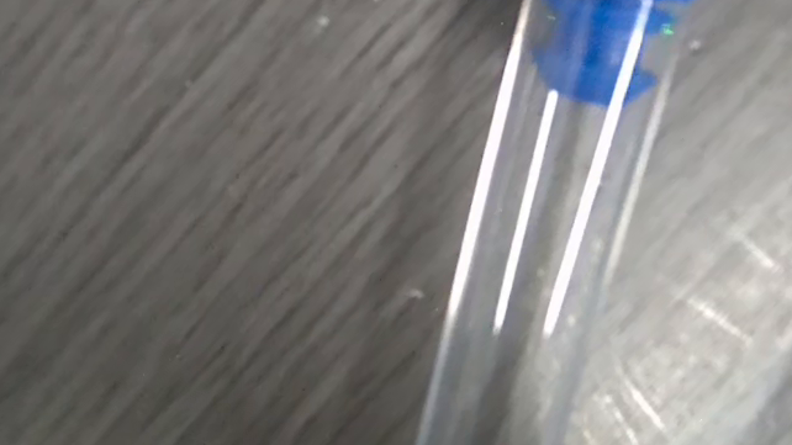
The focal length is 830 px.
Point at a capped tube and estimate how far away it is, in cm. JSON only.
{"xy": [503, 334], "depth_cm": 9.4}
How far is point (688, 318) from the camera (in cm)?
9.5
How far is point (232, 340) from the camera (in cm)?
9.3
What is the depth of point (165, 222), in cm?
8.9
